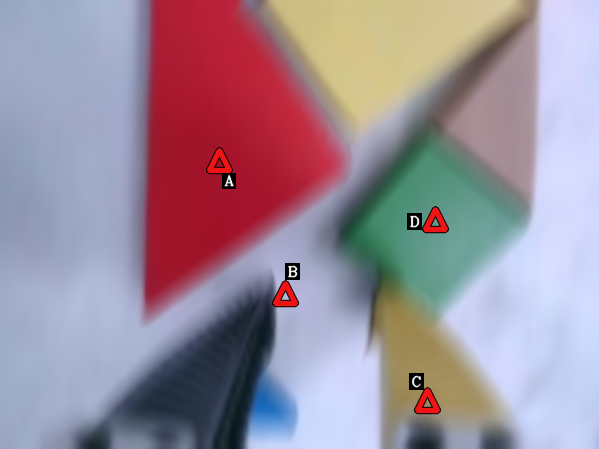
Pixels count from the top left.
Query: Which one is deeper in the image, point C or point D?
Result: Point D
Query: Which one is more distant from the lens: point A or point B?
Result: Point B
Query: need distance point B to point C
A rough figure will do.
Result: 2 inches
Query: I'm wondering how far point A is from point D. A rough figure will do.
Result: 2 inches
